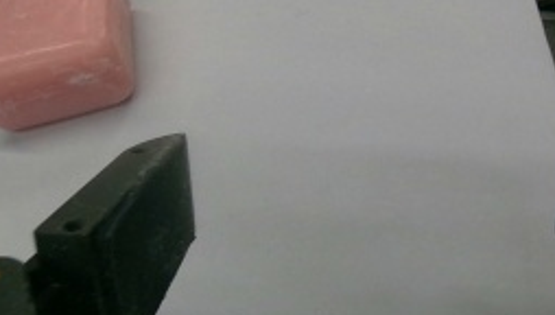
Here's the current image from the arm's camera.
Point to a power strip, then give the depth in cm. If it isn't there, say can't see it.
can't see it
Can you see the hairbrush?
no
Please identify which of point [269, 250] and point [357, 22] is nearest the camera.
point [269, 250]
Need the closer of point [306, 202] and point [101, 195] to the camera.
point [101, 195]
